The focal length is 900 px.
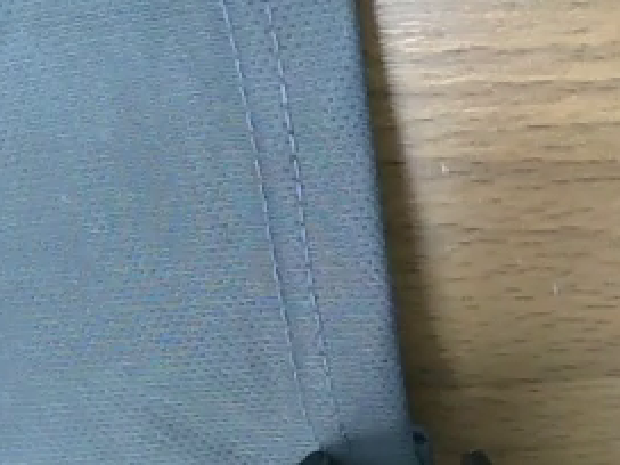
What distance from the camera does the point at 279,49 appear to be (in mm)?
130

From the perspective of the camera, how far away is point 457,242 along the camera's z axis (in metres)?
0.133

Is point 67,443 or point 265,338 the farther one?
point 67,443

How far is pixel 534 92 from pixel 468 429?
56 millimetres

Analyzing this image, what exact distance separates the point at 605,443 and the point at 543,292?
0.028 m

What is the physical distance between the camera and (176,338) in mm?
152

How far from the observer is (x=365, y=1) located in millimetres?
126

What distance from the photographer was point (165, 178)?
143 millimetres

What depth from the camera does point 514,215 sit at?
0.422 ft

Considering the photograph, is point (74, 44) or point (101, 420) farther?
point (101, 420)

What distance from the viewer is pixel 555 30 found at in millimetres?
118

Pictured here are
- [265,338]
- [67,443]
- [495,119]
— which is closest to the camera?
[495,119]

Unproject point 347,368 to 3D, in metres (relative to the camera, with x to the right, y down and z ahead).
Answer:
(0.006, 0.021, 0.141)

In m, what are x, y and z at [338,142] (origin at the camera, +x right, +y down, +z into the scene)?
(0.004, -0.012, 0.131)

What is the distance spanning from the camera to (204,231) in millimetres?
144

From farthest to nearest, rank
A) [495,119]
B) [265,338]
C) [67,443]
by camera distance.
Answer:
[67,443] > [265,338] > [495,119]

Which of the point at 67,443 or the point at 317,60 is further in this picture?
the point at 67,443

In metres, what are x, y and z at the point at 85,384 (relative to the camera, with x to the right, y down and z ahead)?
(-0.039, 0.027, 0.161)

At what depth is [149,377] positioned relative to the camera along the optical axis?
0.513 ft

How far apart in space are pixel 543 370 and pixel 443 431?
2.1 centimetres

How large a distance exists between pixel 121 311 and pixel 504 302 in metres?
0.064

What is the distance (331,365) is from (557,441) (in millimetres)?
38

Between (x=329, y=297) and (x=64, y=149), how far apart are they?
4.7 cm
